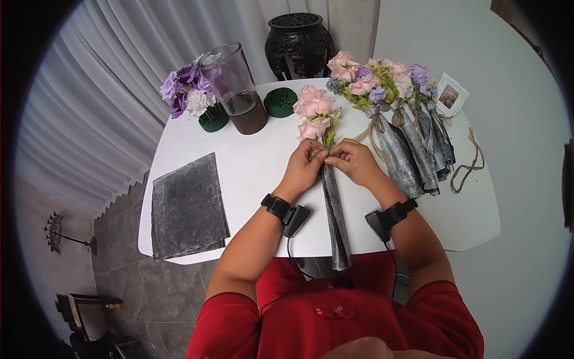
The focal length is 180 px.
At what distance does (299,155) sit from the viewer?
1.192 feet

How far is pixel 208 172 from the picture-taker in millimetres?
467

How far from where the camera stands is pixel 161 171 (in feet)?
1.619

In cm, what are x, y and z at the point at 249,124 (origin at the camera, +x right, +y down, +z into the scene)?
(-12.2, -16.0, 45.3)

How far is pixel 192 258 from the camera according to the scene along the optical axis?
39.1 cm

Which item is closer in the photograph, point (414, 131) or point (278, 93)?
point (414, 131)

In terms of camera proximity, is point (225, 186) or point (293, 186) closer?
point (293, 186)

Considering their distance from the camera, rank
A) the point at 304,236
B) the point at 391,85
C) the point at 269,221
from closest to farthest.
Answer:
1. the point at 269,221
2. the point at 304,236
3. the point at 391,85

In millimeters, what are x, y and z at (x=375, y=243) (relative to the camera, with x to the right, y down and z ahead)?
(174, 128, 363)

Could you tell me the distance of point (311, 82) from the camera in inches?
21.43

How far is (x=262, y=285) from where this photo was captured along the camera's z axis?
1.707 ft

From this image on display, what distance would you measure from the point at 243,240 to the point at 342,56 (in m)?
0.543

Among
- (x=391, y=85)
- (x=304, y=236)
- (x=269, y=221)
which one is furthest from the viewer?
(x=391, y=85)

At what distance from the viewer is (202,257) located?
391 mm

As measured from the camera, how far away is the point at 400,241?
304 millimetres

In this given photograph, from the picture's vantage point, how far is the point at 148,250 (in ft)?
1.334

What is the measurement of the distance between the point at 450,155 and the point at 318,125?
38.2 cm

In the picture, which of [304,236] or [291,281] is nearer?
[304,236]

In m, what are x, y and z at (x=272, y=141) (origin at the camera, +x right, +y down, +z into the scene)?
(-0.062, -0.116, 0.479)

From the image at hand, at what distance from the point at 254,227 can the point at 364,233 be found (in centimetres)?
23.2

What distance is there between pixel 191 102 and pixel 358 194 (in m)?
0.466

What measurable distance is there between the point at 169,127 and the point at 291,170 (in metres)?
0.559

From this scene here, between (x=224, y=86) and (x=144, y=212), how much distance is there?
47.6 centimetres
